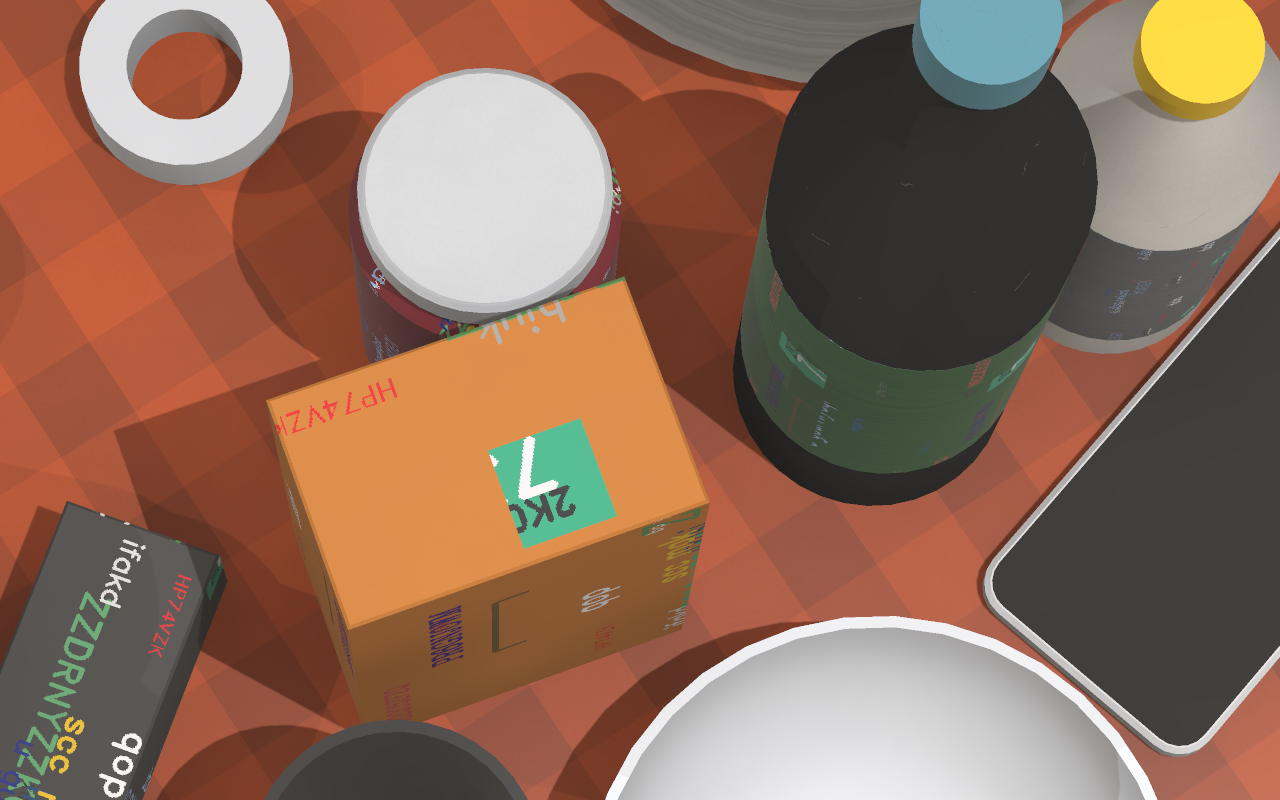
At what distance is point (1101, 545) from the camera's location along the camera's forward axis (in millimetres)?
1175

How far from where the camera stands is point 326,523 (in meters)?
1.014

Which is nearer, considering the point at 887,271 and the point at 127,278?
the point at 887,271

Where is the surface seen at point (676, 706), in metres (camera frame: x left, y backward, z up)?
(-0.009, -1.114, -0.079)

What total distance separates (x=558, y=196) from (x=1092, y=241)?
5.57 inches

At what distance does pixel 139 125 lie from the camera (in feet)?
3.883

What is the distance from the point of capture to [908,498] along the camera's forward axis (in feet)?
3.875

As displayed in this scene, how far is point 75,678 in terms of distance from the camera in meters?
1.129

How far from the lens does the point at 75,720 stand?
1.126 meters

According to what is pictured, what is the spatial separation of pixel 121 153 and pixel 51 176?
2.3 centimetres

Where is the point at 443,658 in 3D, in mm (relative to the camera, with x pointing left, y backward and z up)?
(50, -1087, -65)

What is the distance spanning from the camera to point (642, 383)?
102.5 cm

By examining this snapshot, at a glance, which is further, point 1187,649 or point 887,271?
point 1187,649

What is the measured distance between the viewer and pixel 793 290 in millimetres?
1034

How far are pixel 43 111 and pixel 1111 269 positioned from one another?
1.000 ft

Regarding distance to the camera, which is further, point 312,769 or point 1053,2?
point 312,769

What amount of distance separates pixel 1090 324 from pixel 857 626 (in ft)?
0.374

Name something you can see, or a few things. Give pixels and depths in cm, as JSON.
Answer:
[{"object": "bottle", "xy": [912, 249], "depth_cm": 98.1}, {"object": "box", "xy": [493, 505], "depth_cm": 101.6}]
